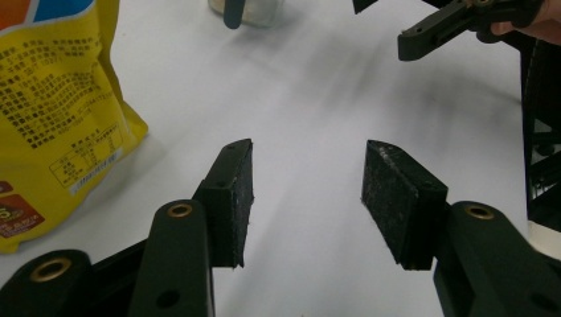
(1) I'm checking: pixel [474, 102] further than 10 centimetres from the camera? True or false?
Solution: True.
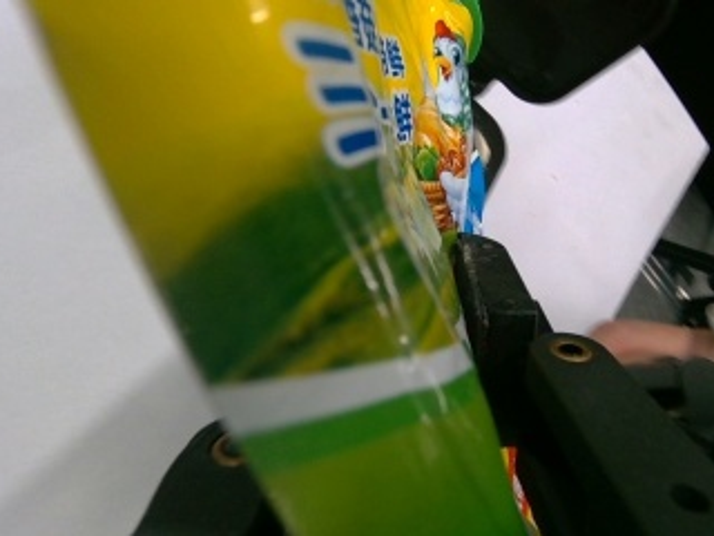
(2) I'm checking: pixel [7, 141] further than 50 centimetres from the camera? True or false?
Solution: False.
